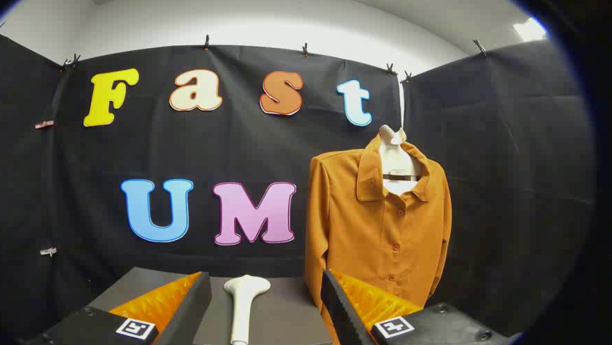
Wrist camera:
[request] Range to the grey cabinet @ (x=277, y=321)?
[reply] around 38.3 cm
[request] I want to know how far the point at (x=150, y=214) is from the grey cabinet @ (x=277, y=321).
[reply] around 71.4 cm
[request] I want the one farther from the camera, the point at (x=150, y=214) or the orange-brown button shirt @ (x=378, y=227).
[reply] the point at (x=150, y=214)
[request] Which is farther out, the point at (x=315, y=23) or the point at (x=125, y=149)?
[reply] the point at (x=315, y=23)
